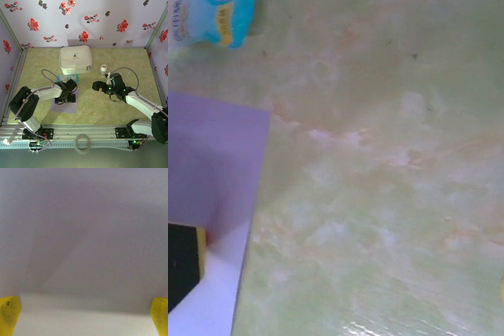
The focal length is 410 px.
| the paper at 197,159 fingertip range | 231 millimeters |
